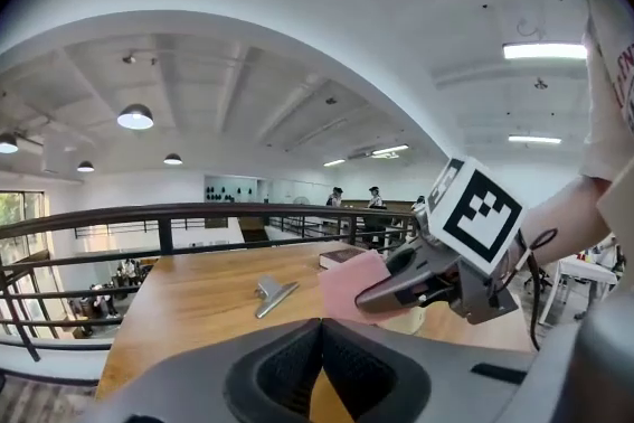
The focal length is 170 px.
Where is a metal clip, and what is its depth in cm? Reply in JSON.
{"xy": [268, 290], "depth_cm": 38.2}
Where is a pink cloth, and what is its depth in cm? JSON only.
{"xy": [342, 282], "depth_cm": 20.1}
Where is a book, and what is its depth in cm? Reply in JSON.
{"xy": [330, 259], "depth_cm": 59.7}
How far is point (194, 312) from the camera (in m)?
0.29
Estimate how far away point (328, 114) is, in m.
3.58
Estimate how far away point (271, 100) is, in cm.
315.8
